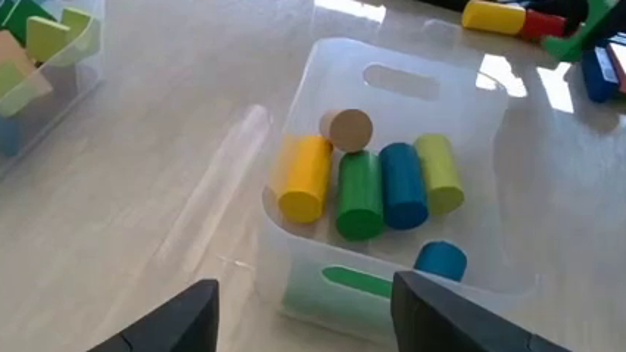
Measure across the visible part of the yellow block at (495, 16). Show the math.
True size: about 6.6 cm
Edges: (464, 12), (523, 21)
Size in pixels = sqrt((523 - 464)^2 + (21 - 12)^2) = 60 px
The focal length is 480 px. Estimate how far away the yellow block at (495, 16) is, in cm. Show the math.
Distance = focal length * true size / size in pixels = 480 * 6.6 / 60 = 52.8 cm
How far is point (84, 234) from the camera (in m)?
0.307
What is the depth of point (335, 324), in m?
0.275
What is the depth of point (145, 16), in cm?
49.3
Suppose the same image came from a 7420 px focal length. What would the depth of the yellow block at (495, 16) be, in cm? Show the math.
Distance = focal length * true size / size in pixels = 7420 * 6.6 / 60 = 816.2 cm
